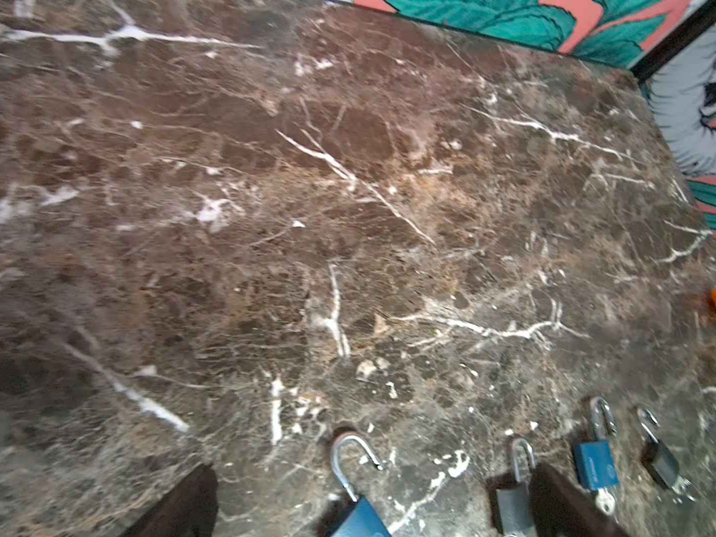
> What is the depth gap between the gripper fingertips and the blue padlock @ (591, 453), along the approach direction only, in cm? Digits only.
13.9
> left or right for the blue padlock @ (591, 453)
right
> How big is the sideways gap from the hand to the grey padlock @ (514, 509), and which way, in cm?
11.2 right
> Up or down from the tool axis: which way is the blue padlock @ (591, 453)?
down
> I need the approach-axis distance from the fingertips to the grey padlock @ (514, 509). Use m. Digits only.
0.095
